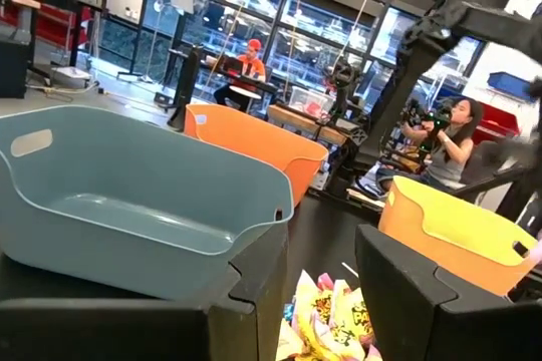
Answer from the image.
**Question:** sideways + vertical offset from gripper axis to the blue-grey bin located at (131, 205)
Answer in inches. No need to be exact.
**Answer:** 9 in left, then 5 in down

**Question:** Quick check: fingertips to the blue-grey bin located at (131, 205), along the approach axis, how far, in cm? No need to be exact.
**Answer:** 29 cm

